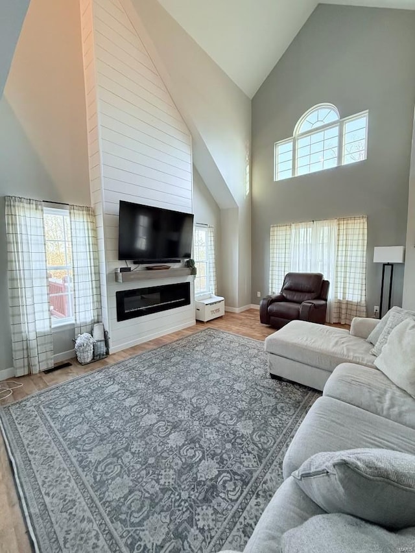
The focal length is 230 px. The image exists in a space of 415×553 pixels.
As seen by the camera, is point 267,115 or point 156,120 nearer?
point 156,120

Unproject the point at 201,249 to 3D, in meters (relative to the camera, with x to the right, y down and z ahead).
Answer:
(-0.14, -0.62, 5.36)

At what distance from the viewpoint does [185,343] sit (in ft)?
11.9

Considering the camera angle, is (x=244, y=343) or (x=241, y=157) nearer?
(x=244, y=343)

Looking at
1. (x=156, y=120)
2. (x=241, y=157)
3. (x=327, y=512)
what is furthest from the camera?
(x=241, y=157)

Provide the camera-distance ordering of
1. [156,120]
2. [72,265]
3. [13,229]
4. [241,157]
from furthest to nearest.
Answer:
[241,157] > [156,120] > [72,265] > [13,229]

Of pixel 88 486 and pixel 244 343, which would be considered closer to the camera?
pixel 88 486

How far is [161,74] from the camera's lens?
3.83 m

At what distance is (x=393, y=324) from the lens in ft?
6.64

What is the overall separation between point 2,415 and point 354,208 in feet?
18.8

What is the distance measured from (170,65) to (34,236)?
3.44m

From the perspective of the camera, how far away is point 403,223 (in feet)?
12.8

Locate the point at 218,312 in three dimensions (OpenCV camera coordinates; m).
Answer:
(0.23, 0.79, 5.01)

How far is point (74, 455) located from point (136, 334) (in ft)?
6.71

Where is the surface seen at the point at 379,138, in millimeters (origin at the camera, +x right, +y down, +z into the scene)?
(3003, -2418, 4051)

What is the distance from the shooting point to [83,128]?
325 cm

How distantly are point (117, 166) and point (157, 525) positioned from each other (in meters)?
3.72

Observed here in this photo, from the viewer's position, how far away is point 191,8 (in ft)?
12.0

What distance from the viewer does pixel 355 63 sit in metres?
4.21

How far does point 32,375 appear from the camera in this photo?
2.80 m

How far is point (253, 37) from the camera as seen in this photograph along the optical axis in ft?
14.7

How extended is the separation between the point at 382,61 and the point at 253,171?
281 centimetres

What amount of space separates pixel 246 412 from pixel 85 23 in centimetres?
514
